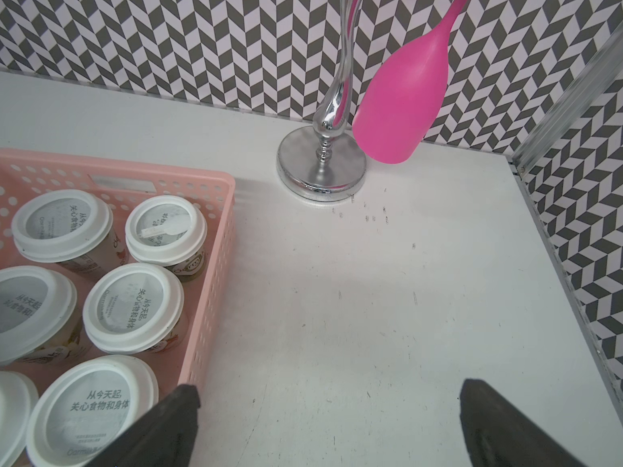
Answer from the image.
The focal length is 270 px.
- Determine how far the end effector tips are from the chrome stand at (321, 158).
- 37.2 centimetres
